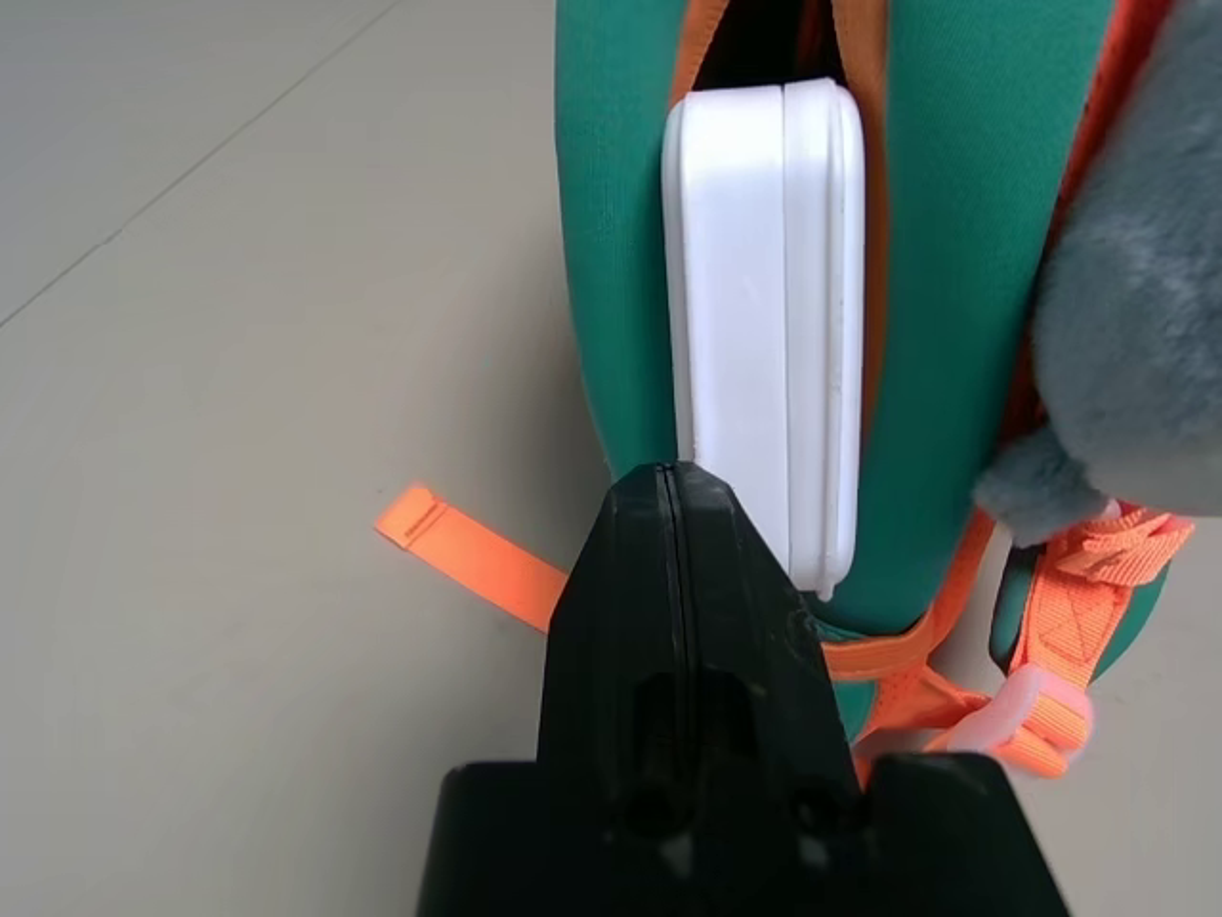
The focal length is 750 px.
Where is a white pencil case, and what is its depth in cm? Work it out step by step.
Pixel: (760, 163)
Edges: (673, 340), (860, 340)
Apparent size = 860 - 673 = 187 px
Actual size ~ 2.7 cm
Distance = focal length * actual size / apparent size = 750 * 2.7 / 187 = 10.8 cm
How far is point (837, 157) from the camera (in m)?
0.103
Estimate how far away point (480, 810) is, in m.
0.060
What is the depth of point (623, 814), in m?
0.060
